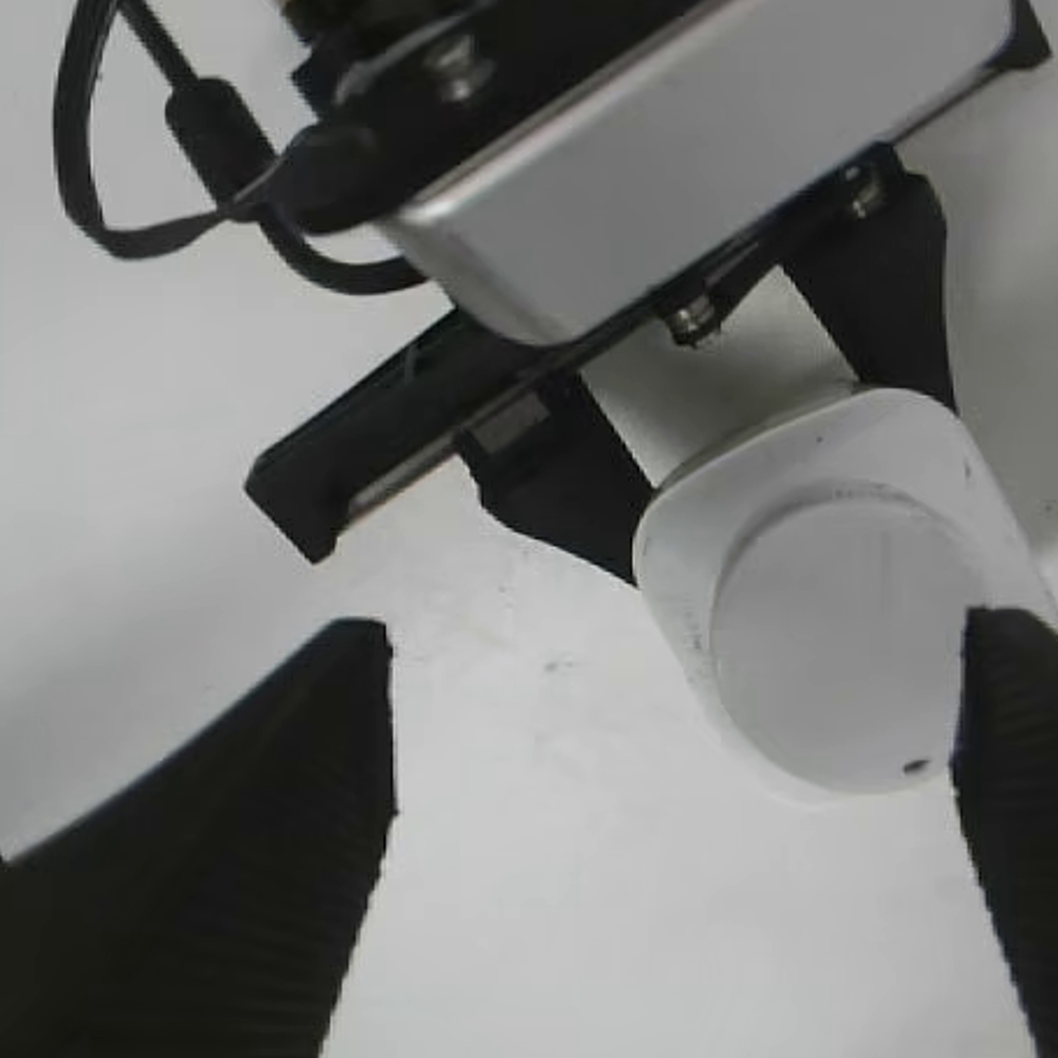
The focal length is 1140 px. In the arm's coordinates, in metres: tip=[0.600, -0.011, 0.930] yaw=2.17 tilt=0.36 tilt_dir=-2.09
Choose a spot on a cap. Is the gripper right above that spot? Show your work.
Cap: at (849, 603)
Where the gripper would land: (704, 638)
Error right in the picture ≈ 0.018 m
Error up in the picture ≈ 0.005 m
Picture right, in the arm's axes = (cos(yaw), sin(yaw)) = (cos(2.17), sin(2.17)) = (-0.564, 0.826)
Picture up, in the arm's axes = (-sin(yaw), cos(yaw)) = (-0.826, -0.564)
Move = error right · picture right + error up · picture up = 0.018 · (-0.564, 0.826) + 0.005 · (-0.826, -0.564) = (-0.014, 0.012) m
Target = tip + move = (0.600, -0.011) + (-0.014, 0.012) = (0.586, 0.001) m
Length of the move = √((-0.014)² + 0.012²) = 0.018 m
Lined up (within 0.02 m)? 0.018 < 0.02, so yes
